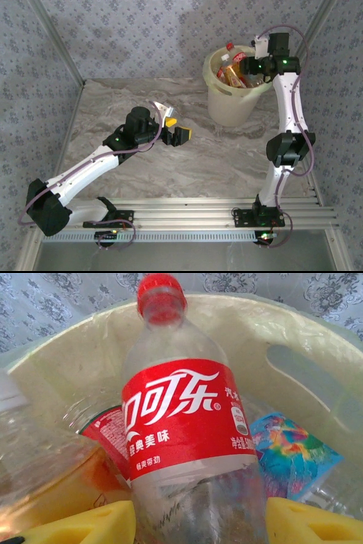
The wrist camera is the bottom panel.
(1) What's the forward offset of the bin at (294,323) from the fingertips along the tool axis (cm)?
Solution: approx. 9.8 cm
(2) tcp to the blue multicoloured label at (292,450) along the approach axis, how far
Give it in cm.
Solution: approx. 4.4 cm
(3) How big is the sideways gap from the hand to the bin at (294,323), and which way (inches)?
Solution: right by 2.5 in
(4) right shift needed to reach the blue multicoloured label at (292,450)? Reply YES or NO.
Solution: YES
